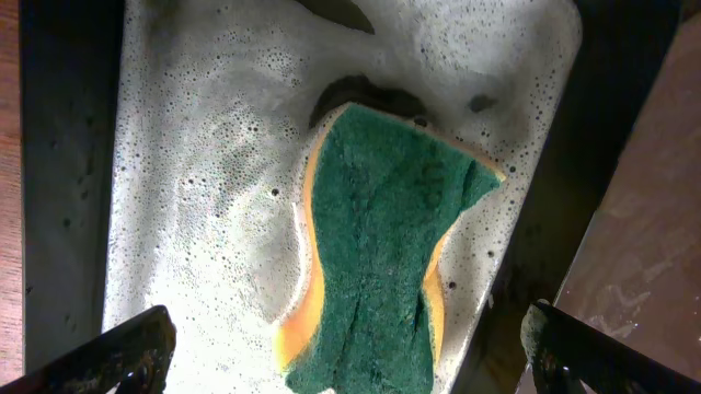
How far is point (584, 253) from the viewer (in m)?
0.166

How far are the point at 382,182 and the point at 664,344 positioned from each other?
0.173 metres

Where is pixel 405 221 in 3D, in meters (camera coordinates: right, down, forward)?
(0.020, 0.009, 0.132)

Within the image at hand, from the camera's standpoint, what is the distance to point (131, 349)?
7.7cm

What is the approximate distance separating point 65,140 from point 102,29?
48 millimetres

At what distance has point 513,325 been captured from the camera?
162mm

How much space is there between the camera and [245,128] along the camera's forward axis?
153 millimetres

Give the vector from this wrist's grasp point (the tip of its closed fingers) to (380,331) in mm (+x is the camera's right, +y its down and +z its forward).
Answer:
(13, 20, 47)

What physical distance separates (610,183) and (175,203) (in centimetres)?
19.6

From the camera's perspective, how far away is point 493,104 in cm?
14.7

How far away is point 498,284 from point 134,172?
173 millimetres

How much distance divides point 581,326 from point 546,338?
1.1 cm

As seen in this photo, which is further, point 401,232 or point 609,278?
point 609,278

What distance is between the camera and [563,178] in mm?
152

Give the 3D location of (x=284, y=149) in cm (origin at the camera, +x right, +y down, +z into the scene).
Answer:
(-2.9, -2.1, 15.5)

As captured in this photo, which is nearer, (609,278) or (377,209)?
(377,209)

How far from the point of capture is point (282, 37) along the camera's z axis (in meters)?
0.144

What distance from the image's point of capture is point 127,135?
153 millimetres

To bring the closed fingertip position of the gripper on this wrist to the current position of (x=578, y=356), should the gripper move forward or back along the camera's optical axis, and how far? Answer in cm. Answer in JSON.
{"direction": "back", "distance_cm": 2.2}

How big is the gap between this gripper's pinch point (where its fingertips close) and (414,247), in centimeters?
4.9

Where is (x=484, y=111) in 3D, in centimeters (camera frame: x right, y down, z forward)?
(5.5, -3.6, 14.8)

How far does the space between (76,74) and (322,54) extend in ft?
0.323

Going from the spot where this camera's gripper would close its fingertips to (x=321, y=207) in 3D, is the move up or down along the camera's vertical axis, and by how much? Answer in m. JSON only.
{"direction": "up", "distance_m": 0.030}

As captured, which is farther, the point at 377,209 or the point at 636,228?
the point at 636,228

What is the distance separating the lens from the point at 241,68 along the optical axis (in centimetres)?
14.7
